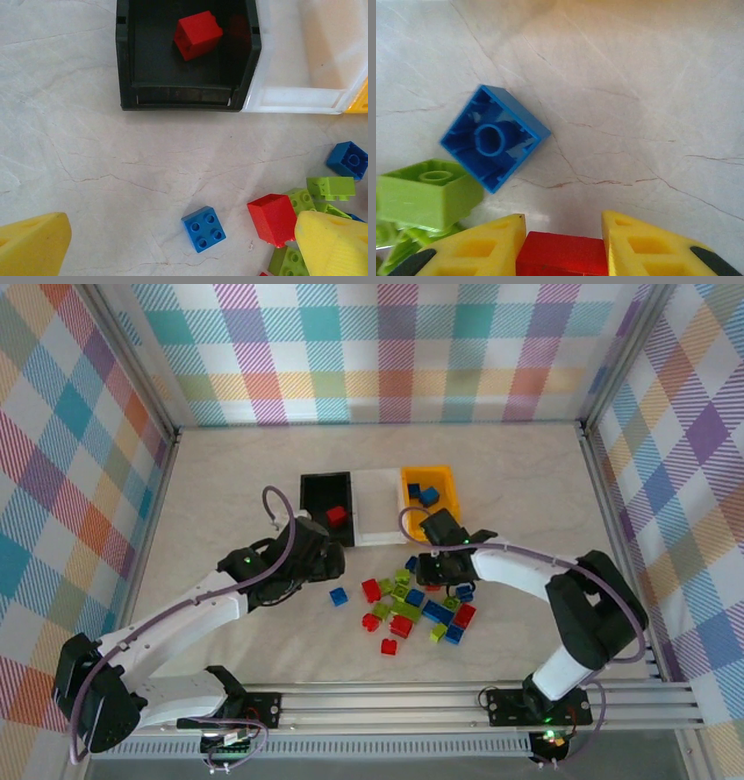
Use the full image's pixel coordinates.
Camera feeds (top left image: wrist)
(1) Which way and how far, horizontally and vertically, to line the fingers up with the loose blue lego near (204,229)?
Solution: Jog 2.2cm right and 9.6cm down.
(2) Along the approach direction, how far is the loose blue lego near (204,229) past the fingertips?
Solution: That'd be 8.4cm.
